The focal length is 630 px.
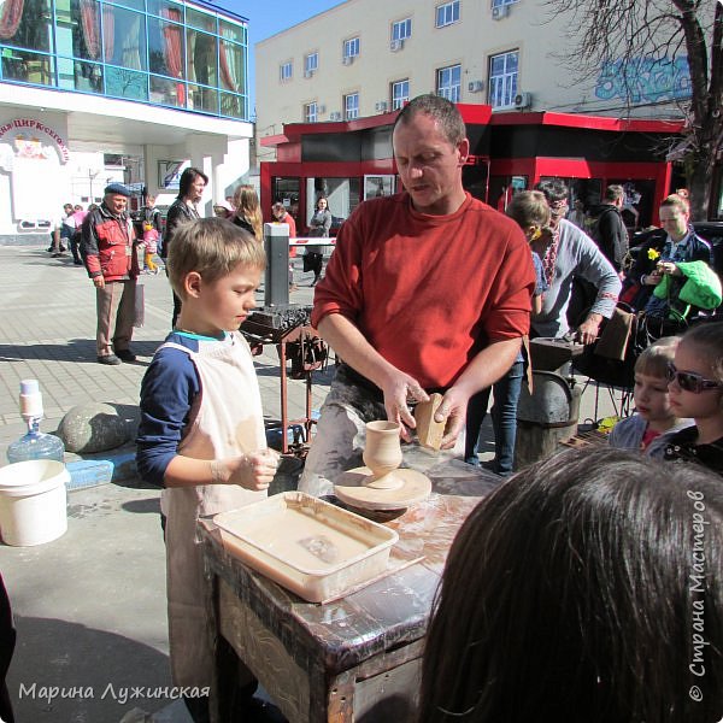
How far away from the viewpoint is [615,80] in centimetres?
1856

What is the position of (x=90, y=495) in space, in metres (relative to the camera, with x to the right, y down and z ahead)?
(-1.64, 0.81, 3.80)

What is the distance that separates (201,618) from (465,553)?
137 cm

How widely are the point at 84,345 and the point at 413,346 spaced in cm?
636

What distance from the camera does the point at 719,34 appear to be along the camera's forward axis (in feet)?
30.8

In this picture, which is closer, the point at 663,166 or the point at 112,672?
the point at 112,672

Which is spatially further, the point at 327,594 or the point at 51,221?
the point at 51,221

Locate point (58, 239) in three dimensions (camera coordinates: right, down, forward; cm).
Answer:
(-866, -349, 1794)

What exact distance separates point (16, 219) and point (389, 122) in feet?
40.6

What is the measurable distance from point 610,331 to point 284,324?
7.39ft

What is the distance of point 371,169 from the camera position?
681 inches

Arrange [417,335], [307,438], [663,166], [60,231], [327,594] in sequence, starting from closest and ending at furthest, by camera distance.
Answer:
1. [327,594]
2. [417,335]
3. [307,438]
4. [663,166]
5. [60,231]

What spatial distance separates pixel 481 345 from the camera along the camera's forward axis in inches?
89.7

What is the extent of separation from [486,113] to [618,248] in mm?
8368

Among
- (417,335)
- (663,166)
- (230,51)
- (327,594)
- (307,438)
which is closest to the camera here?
(327,594)

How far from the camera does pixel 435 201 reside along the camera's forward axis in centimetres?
218

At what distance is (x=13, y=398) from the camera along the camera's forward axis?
17.8 ft

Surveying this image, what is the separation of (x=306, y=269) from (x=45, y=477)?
11.6 metres

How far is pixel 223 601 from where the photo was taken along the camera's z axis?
1.55m

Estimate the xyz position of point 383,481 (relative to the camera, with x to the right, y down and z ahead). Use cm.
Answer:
(6, 32, 170)

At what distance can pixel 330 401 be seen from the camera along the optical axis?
2.27 m

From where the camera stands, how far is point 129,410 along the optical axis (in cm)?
518

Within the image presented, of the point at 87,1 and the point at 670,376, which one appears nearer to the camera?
the point at 670,376
